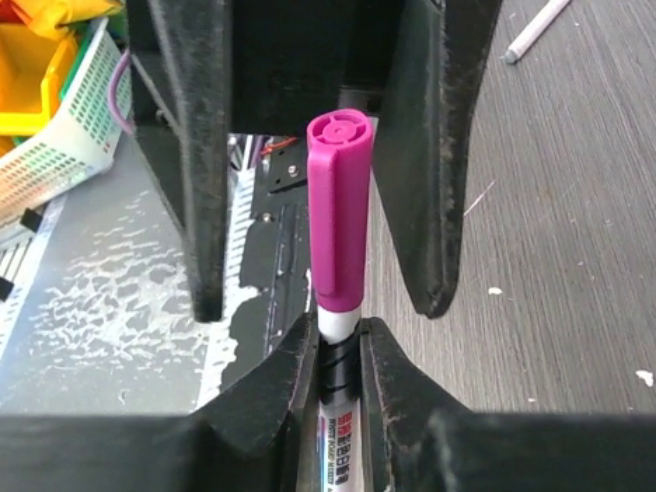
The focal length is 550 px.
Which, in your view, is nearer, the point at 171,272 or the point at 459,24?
the point at 459,24

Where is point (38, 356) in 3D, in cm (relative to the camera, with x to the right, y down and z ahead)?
(-32.2, 12.3, 61.8)

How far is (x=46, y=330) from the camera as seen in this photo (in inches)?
25.14

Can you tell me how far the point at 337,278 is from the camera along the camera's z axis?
0.380 ft

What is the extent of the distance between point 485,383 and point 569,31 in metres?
0.316

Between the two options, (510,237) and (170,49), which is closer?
(170,49)

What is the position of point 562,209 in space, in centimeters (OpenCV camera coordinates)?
(16.3, -2.5, 37.5)

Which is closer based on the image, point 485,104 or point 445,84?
point 445,84

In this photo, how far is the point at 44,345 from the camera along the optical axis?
0.625m

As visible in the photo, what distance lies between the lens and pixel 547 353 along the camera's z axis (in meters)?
0.326

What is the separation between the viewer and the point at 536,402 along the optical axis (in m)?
0.314

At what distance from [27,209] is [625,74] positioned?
775 mm

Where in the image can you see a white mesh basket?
(62, 163)

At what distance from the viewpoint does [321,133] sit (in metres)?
0.103

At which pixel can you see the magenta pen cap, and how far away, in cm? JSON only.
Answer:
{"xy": [338, 199], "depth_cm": 10.3}

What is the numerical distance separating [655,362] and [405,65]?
0.244 metres

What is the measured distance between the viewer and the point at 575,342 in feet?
1.054

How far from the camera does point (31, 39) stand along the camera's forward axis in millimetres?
814

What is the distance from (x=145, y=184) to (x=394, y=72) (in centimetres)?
60.8
